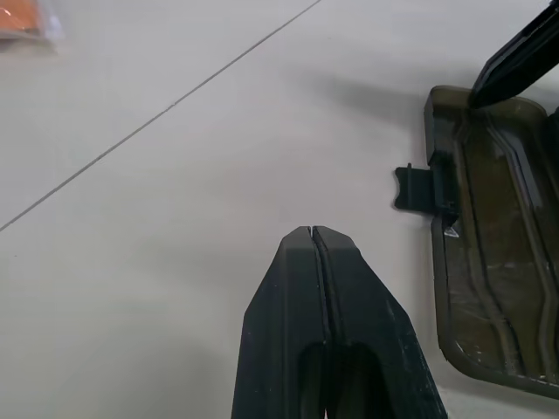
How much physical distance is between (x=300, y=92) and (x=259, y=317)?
216 mm

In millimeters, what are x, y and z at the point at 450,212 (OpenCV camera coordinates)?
(88, 1, 177)

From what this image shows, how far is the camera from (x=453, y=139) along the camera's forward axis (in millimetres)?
216

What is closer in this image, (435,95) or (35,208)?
(35,208)

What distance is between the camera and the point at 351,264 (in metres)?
0.071

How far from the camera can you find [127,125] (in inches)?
8.83

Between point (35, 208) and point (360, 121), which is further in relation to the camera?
point (360, 121)

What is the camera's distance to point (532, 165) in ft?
0.679

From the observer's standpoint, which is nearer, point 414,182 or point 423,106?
point 414,182

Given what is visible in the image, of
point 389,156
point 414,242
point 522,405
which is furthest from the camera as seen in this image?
point 389,156

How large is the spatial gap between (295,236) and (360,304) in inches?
1.00

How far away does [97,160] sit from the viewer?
20.4 cm

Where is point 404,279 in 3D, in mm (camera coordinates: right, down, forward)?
(57, 31, 158)

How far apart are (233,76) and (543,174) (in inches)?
8.58

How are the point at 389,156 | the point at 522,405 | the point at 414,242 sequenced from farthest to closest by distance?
the point at 389,156, the point at 414,242, the point at 522,405

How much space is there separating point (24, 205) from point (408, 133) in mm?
230

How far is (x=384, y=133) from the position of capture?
225 mm

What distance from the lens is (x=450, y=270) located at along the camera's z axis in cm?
16.0

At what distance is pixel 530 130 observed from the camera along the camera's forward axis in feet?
0.740

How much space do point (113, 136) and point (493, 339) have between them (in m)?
0.231

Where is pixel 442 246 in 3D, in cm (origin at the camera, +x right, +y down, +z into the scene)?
(7.9, 1.7, 16.7)

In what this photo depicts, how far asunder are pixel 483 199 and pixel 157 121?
203mm

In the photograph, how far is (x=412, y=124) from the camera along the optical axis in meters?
0.233
